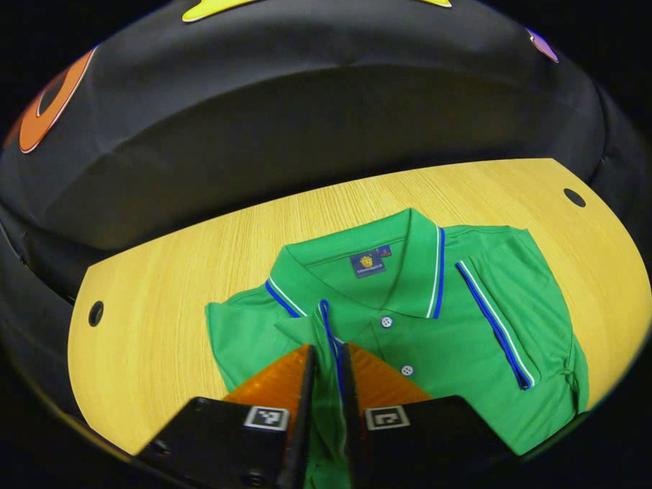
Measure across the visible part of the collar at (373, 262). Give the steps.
Real span: about 15.3 cm
Edge pixels: (275, 262), (443, 263)
Span in the image = sqrt((443 - 275)^2 + (263 - 262)^2) = 168 px
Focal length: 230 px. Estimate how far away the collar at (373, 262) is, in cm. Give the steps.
Depth = focal length * real span / span in the image = 230 * 15.3 / 168 = 20.9 cm
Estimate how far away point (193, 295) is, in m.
0.216
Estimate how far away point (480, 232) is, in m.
0.199
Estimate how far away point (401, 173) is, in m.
0.291
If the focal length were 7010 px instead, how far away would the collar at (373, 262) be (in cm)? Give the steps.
Depth = focal length * real span / span in the image = 7010 * 15.3 / 168 = 638.4 cm
